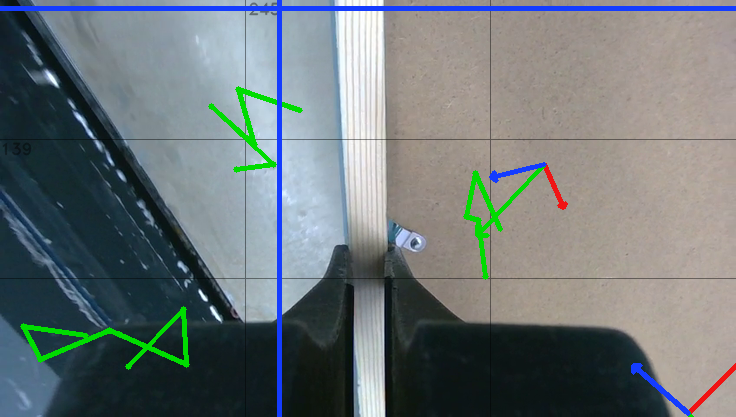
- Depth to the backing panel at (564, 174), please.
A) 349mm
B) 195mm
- B
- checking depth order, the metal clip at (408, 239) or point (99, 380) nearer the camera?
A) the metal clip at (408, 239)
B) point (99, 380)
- B
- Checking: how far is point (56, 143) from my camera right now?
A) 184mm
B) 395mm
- A
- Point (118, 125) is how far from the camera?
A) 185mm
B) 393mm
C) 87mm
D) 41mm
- A
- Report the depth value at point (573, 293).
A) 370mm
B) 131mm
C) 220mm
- C
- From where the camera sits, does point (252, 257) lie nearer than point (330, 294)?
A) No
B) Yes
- A
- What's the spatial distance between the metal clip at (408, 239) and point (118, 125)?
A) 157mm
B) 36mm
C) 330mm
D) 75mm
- A
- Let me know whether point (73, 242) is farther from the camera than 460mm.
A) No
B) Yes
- A
